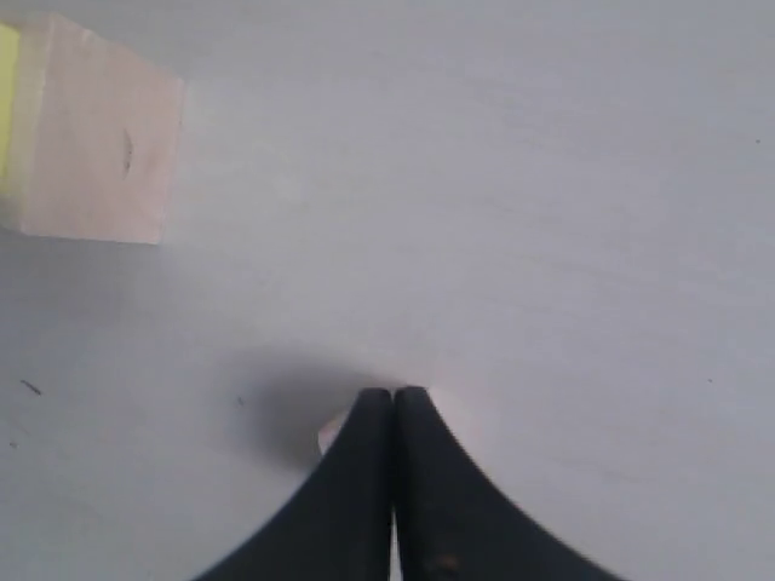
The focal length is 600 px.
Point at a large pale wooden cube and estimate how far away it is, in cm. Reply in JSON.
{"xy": [95, 114], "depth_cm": 23.1}
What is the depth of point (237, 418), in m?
0.280
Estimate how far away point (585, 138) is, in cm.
24.0
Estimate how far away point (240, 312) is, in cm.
28.0
